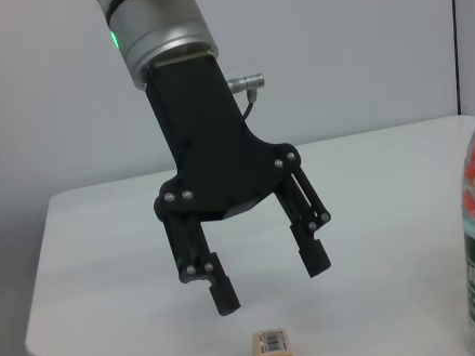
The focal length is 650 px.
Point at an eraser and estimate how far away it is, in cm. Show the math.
Position in the image: (275, 351)
Edges: (253, 355), (290, 350)
Size in the image = √((290 - 253)² + (355 - 350)²) = 37 px
Actual size ≈ 2.3 cm
Distance from the camera = focal length × actual size / size in the image = 650 × 2.3 / 37 = 40.4 cm
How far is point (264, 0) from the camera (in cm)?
87.6
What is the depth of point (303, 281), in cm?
52.3
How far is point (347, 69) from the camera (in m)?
0.93
